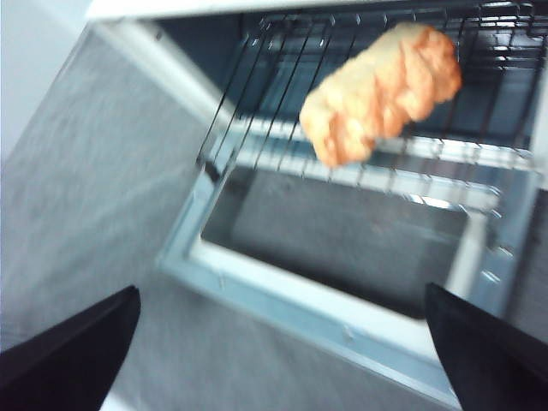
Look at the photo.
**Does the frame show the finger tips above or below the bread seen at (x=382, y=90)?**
The finger tips appear below the bread seen at (x=382, y=90) in the frame.

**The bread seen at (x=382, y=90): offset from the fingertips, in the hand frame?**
The fingertips need to go 6.1 cm right, 5.2 cm up and 13.9 cm forward.

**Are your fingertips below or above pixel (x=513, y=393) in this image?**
The fingertips appear above pixel (x=513, y=393) in the image.

